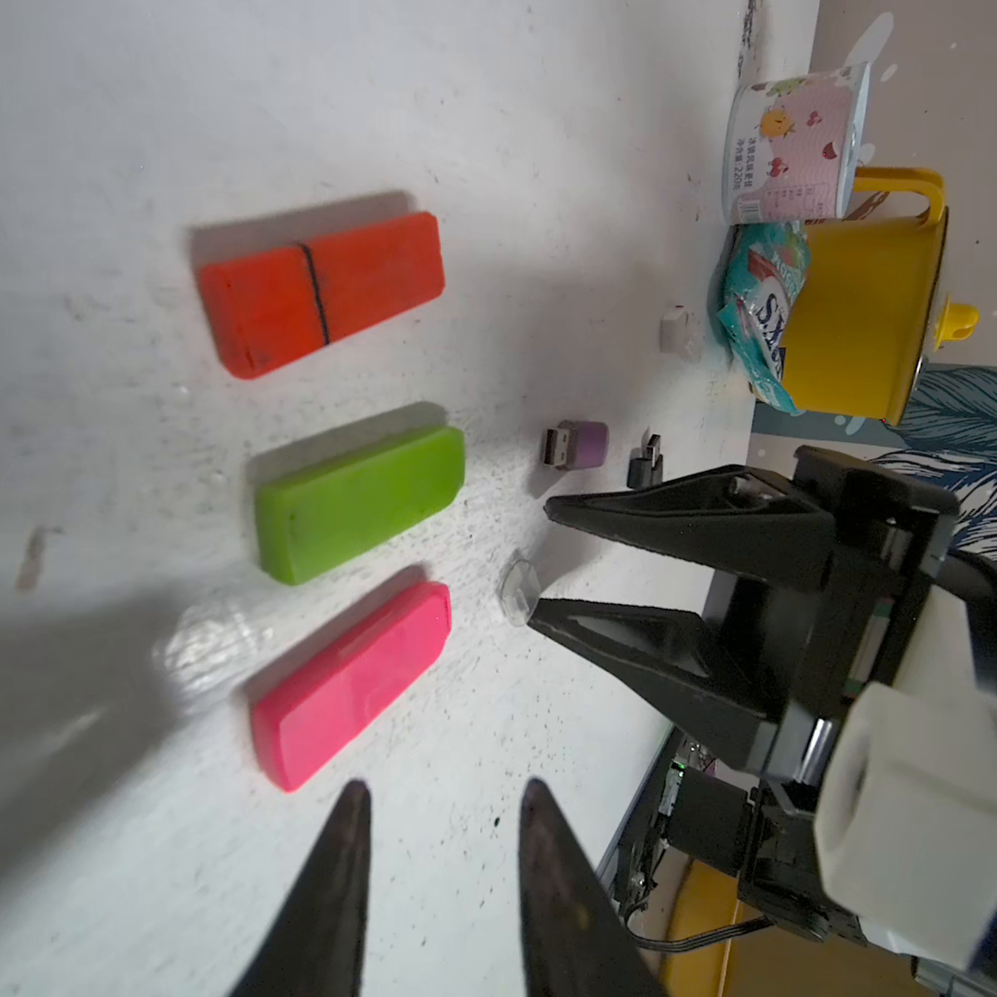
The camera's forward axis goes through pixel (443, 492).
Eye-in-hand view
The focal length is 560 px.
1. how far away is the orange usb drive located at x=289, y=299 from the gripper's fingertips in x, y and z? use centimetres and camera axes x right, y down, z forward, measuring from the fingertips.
-2.5, -7.9, -0.4
